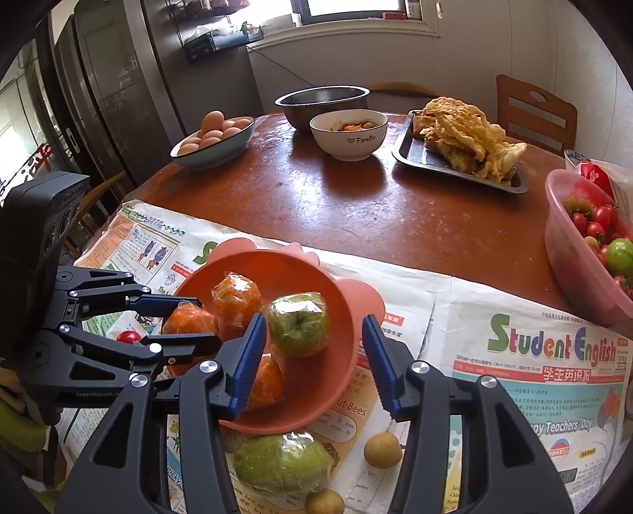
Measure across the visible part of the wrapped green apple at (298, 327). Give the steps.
Real size ≈ 3.8 cm
Edge pixels: (293, 294), (304, 357)
Size in the image = sqrt((304 - 293)^2 + (357 - 294)^2) = 64 px
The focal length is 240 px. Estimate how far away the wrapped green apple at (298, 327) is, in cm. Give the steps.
Depth = focal length * real size / size in the image = 240 * 3.8 / 64 = 14.2 cm
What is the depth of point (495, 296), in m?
0.157
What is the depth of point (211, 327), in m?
0.154
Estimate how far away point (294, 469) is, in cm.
8.9
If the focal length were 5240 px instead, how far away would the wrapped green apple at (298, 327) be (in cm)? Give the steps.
Depth = focal length * real size / size in the image = 5240 * 3.8 / 64 = 311.1 cm
